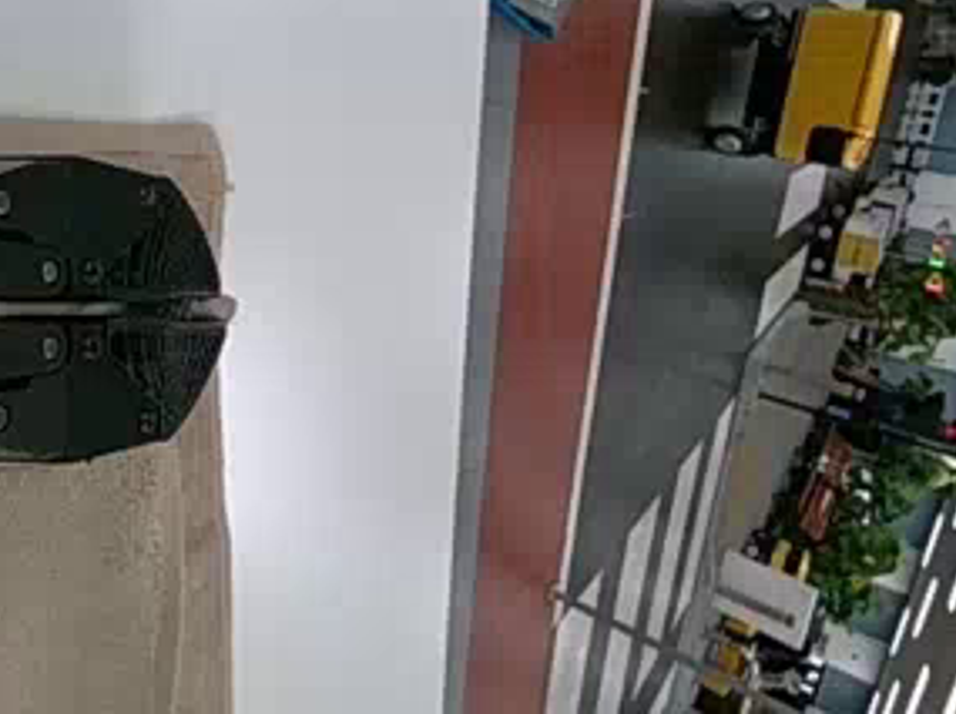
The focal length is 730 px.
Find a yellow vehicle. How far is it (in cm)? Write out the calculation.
Position in the image: (820, 51)
Opposite edges: (792, 158), (813, 9)
Apparent span = √((813 − 792)² + (158 − 9)²) = 150 px
Physical span ≈ 69.9 cm
Distance from the camera = focal length × physical span / apparent span = 730 × 69.9 / 150 = 340.2 cm
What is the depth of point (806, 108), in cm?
346.6
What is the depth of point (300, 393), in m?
0.455
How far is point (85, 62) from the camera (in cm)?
30.2
